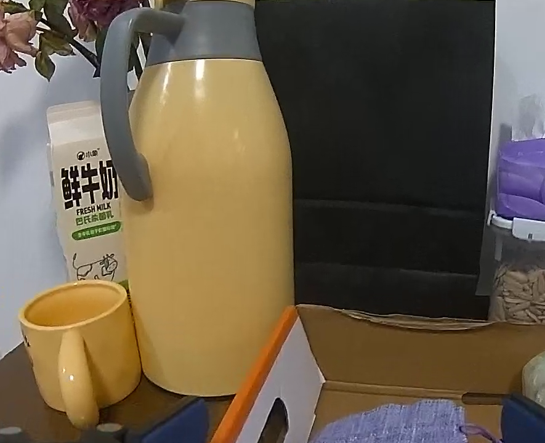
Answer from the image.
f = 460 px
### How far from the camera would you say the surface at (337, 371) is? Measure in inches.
The camera is 13.4 inches from the surface at (337, 371).

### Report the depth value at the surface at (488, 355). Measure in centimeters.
I'd say 30.4 centimeters.

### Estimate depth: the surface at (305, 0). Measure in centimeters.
The camera is 41.5 centimeters from the surface at (305, 0).

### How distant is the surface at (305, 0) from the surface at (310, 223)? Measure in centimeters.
approx 22.3 centimeters

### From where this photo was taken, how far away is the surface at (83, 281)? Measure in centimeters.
Looks like 39.1 centimeters.

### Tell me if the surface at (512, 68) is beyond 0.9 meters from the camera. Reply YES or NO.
NO

